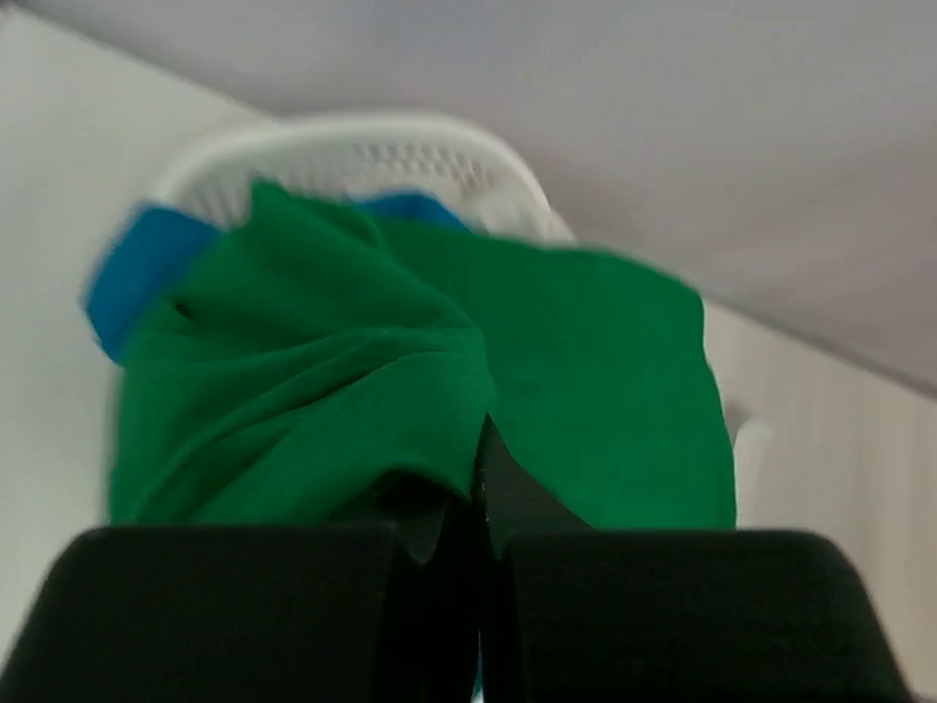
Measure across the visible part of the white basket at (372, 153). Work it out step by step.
True size ≈ 21.6 cm
Edge pixels: (178, 162), (537, 182)
Apparent size = √((537 - 178)² + (182 - 162)²) = 360 px
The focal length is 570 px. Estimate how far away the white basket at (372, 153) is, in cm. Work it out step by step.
Depth = focal length · true size / apparent size = 570 · 21.6 / 360 = 34.2 cm
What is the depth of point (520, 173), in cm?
37.9
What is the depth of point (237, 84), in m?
0.420
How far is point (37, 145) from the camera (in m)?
0.369
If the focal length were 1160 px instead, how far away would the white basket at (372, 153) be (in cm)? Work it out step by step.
Depth = focal length · true size / apparent size = 1160 · 21.6 / 360 = 69.6 cm
